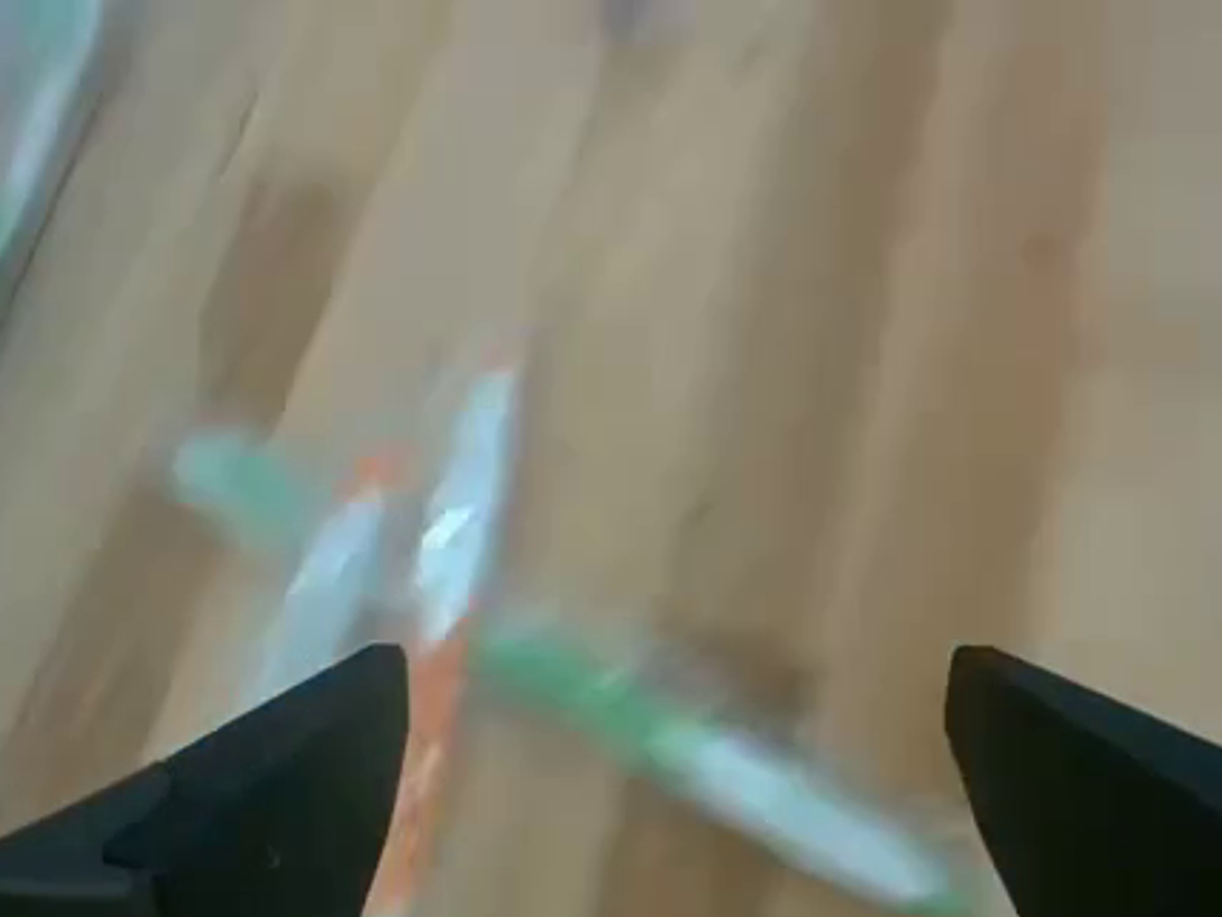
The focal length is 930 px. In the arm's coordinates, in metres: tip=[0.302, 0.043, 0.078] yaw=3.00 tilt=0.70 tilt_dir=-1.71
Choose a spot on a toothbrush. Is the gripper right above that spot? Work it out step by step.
Toothbrush: pixel (749, 784)
Going straight down, the gripper lands at: (662, 759)
Gap right in the image ≈ 0.018 m
Gap up in the image ≈ -0.005 m
Image right, in the arm's axes = (cos(yaw), sin(yaw)) = (cos(3.00), sin(3.00)) = (-0.990, 0.141)
Image up, in the arm's axes = (-sin(yaw), cos(yaw)) = (-0.141, -0.990)
Move = gap right × image right + gap up × image up = 0.018 × (-0.990, 0.141) + (-0.005) × (-0.141, -0.990) = (-0.017, 0.007) m
Goal = tip + move = (0.302, 0.043) + (-0.017, 0.007) = (0.285, 0.050) m
Length of the move = √((-0.017)² + 0.007²) = 0.018 m
Lined up (within 0.02 m)? 0.018 < 0.02, so yes
